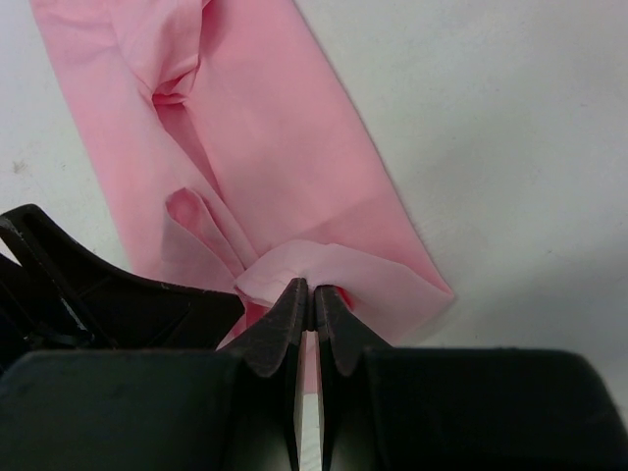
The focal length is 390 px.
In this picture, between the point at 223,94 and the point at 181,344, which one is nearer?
the point at 181,344

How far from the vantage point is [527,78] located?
0.791 feet

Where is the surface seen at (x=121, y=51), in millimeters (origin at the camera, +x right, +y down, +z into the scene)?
(-177, -170, 355)

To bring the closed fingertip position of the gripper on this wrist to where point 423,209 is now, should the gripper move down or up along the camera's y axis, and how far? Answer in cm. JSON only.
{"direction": "up", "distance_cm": 3.5}

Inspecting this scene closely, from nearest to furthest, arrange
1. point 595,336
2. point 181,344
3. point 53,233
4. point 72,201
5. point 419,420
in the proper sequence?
point 419,420 < point 53,233 < point 181,344 < point 595,336 < point 72,201

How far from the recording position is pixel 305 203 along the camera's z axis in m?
0.276

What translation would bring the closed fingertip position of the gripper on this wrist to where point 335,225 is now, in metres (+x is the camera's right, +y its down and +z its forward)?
(0.019, -0.025, 0.119)

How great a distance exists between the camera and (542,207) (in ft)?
0.755

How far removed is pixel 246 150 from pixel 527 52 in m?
0.201

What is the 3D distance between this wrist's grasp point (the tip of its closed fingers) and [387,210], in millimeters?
126

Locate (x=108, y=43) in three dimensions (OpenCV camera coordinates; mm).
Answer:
(-193, -180, 361)

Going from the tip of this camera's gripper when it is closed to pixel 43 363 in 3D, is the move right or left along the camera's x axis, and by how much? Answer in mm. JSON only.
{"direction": "left", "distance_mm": 20}

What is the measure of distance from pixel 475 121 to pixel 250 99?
166 mm

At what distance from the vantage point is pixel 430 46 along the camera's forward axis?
26.3 cm

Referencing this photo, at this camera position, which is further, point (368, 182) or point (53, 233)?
point (368, 182)

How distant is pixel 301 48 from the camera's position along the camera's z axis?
0.964 feet

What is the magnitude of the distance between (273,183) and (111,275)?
149 mm

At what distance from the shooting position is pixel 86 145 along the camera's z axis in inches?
13.96

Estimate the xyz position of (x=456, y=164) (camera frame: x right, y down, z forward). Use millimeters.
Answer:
(93, -45, 249)

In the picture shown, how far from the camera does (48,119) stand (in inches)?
14.76

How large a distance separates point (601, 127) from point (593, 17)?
0.070 m

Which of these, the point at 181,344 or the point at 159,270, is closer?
the point at 181,344

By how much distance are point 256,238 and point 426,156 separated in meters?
0.132

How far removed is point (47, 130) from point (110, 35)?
0.361 ft

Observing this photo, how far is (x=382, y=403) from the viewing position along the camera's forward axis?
31 millimetres

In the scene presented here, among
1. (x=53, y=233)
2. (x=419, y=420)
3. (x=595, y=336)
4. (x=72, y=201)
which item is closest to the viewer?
(x=419, y=420)

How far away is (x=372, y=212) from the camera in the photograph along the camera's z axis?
261 mm
